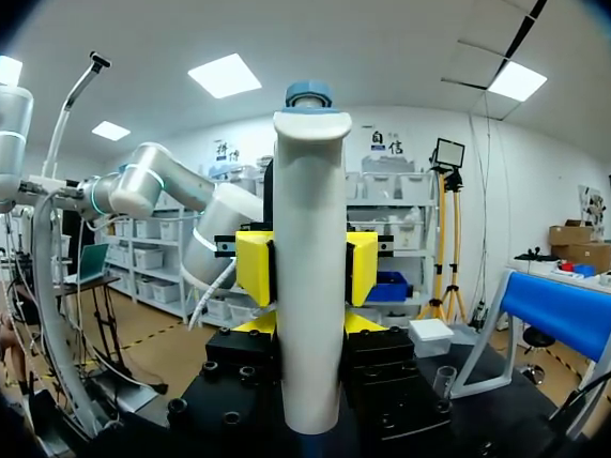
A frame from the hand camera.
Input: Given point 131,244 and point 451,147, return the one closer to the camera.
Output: point 451,147
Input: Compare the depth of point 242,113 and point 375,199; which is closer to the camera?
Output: point 375,199
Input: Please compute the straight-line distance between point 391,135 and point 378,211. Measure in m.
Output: roughly 0.92 m
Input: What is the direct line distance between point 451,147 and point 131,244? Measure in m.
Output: roughly 3.89 m
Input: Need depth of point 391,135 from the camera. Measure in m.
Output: roughly 2.29 m
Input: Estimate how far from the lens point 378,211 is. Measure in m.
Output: roughly 2.21 m
